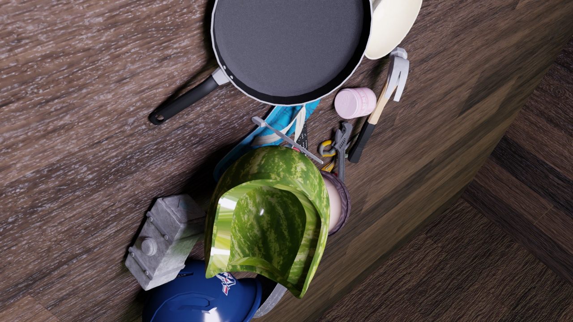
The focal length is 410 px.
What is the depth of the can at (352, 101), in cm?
92.7
